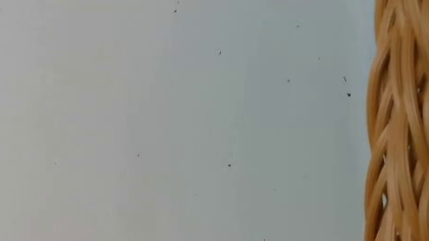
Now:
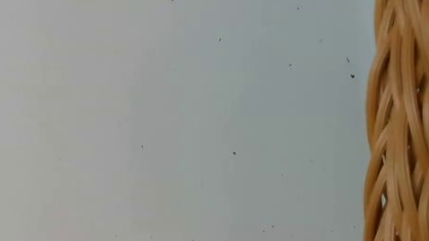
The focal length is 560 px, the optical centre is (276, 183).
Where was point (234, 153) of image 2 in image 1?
[229, 163]
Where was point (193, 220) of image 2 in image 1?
[186, 229]
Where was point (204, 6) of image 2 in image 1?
[206, 16]
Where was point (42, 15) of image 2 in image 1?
[43, 17]
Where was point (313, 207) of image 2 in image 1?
[307, 221]
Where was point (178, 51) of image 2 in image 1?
[178, 59]
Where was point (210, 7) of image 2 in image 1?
[212, 17]
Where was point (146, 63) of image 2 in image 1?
[145, 70]
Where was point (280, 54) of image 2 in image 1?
[279, 67]
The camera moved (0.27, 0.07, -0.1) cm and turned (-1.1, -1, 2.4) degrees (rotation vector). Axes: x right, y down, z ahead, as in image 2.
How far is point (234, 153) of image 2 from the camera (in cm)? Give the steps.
Same point in image 1: (229, 163)
Lens distortion: small
Without the rotation = (229, 163) rotated by (1.1, 1, -2.4) degrees = (238, 154)
Shift in x = 238 - 234 = 4 px, too small to triangulate
Depth by eye ~ 31.7 cm
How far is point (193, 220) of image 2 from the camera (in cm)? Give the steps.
Same point in image 1: (186, 229)
Lens distortion: small
Without the rotation = (186, 229) rotated by (1.1, 1, -2.4) degrees = (198, 222)
Shift in x = 198 - 193 = 5 px, too small to triangulate
Depth by eye ~ 30.4 cm
